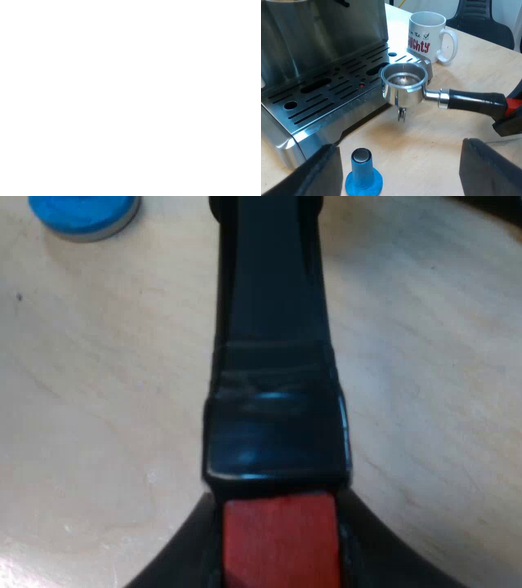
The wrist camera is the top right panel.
estimated depth of the machine near x=321, y=33: 42.8 centimetres.
depth at the tray near x=321, y=91: 40.6 centimetres.
depth of the table near x=433, y=139: 41.1 centimetres.
camera-to-point x=346, y=50 distance: 48.5 centimetres.
est. distance the tray near x=321, y=91 to the table near x=433, y=139: 19.9 centimetres.
